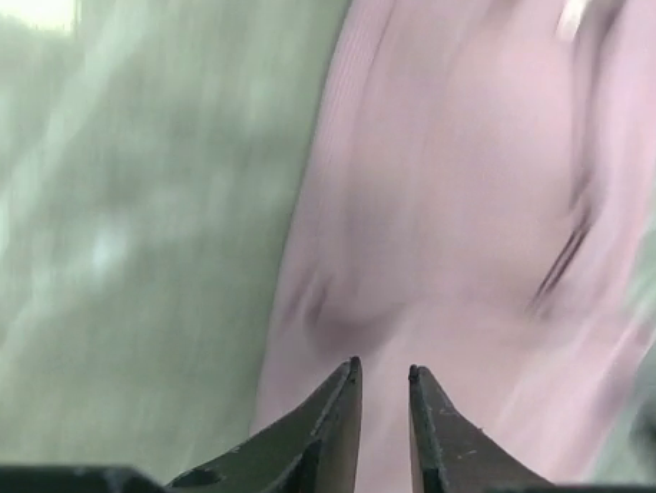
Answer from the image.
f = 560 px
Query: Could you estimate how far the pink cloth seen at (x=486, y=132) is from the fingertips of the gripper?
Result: 12.9cm
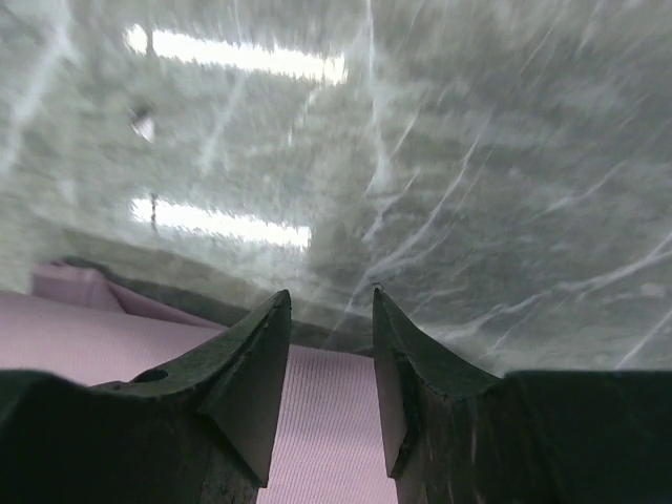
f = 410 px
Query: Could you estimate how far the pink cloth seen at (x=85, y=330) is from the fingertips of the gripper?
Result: 8.9cm
